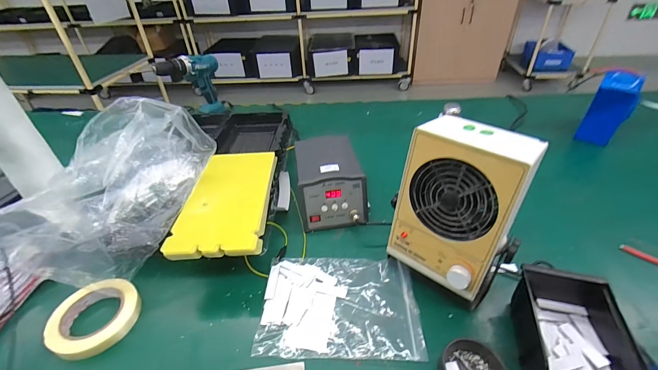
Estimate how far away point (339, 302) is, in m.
0.479
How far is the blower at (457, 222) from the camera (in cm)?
45.3
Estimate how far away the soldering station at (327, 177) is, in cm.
66.3
